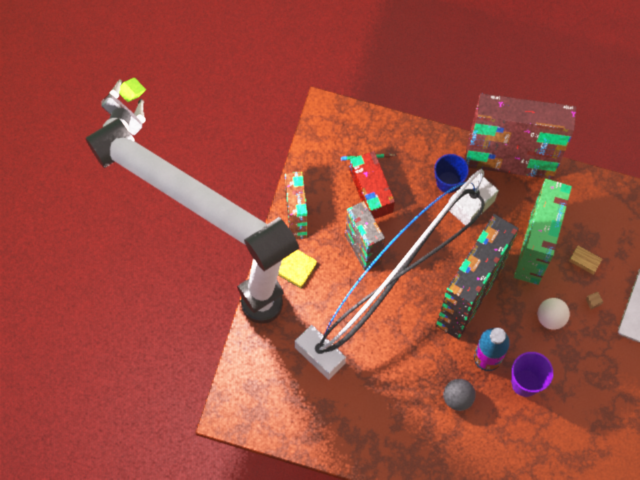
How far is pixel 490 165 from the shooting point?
10.820 ft

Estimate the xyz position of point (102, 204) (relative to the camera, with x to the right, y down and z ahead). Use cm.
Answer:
(-59.9, -9.8, 414.2)

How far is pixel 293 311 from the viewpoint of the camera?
10.579 feet

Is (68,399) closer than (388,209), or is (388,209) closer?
(388,209)

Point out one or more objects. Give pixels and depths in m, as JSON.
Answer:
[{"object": "cup", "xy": [531, 374], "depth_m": 3.179}, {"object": "ball", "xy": [459, 394], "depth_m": 3.102}]

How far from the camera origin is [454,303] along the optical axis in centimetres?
300.1

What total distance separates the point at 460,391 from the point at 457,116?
4.297 feet

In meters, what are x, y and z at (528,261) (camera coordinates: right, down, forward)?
(0.433, 0.045, 3.125)

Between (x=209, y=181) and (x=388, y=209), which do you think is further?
(x=209, y=181)

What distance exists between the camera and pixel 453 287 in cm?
294.8

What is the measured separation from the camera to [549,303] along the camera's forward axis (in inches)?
124.79

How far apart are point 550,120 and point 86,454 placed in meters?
1.599

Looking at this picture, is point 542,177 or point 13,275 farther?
point 13,275

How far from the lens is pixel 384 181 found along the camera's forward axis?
10.634 feet

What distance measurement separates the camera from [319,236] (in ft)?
10.756

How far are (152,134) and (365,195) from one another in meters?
1.147

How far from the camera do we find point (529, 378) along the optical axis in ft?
10.422

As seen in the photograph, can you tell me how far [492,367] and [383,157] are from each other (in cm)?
53.2
